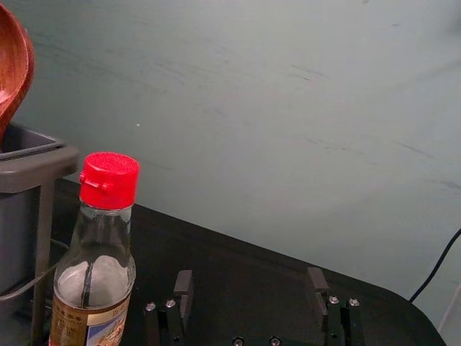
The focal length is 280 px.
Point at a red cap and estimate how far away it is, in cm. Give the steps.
Location: (109, 174)
Edge pixels: (80, 176), (136, 185)
Size in the image = √((136 − 80)² + (185 − 176)²) = 57 px
Real size ≈ 2.9 cm
Distance from the camera = focal length × real size / size in the image = 280 × 2.9 / 57 = 14.2 cm
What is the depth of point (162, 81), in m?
0.675
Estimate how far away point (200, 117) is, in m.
0.690
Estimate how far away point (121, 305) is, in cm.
17.5
